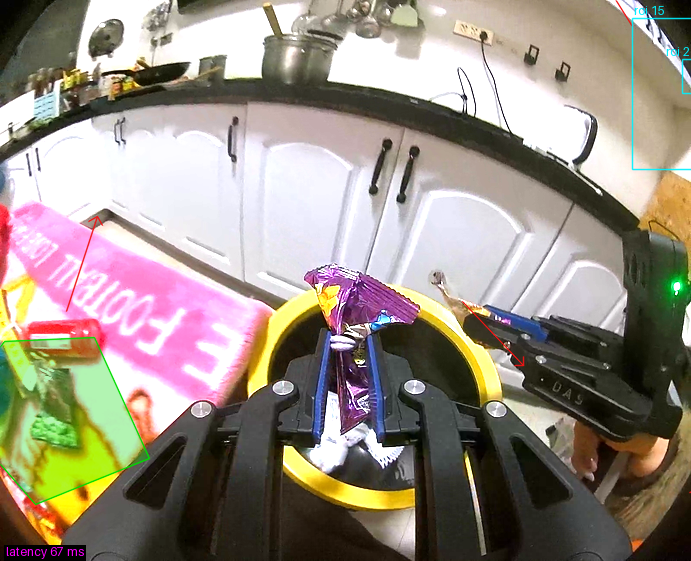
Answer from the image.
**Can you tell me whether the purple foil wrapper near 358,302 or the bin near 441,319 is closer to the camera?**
purple foil wrapper

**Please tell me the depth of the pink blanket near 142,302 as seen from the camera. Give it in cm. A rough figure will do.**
19

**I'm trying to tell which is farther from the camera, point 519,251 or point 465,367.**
point 519,251

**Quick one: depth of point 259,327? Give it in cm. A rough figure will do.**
24

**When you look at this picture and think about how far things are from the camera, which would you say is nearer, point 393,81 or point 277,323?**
point 277,323

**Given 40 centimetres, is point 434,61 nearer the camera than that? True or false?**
false

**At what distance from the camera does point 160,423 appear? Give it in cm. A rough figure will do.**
12

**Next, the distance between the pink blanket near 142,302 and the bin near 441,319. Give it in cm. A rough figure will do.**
34

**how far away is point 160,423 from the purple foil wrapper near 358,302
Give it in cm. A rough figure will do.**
15

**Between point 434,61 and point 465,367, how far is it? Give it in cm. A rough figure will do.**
104

